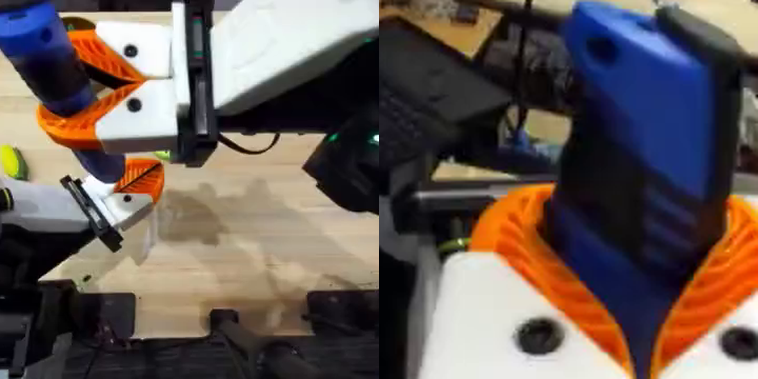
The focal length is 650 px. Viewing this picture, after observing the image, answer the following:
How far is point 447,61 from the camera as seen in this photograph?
3.997ft

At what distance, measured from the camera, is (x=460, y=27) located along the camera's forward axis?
5.462ft

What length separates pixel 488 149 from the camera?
3.543 ft

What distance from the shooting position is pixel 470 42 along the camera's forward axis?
158.3 centimetres

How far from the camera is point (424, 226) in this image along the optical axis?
25.1cm

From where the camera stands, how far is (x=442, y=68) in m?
1.187

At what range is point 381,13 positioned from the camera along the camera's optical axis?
5.271 ft

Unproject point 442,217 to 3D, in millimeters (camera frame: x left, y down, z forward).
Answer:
(47, 10, 250)

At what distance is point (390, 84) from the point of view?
108.3 centimetres

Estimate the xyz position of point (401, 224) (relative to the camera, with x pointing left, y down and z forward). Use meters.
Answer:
(0.063, 0.013, 0.256)

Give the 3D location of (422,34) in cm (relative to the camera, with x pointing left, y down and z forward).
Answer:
(28.6, -30.7, 131.7)

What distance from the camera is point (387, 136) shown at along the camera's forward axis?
932 mm
